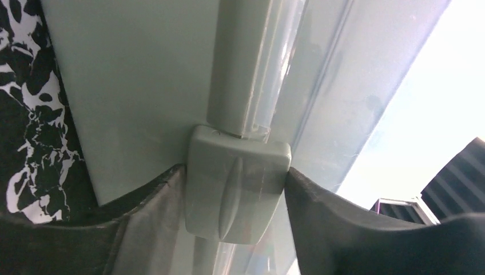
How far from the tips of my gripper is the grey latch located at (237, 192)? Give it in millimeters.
Around 15 millimeters to the grey latch located at (237, 192).

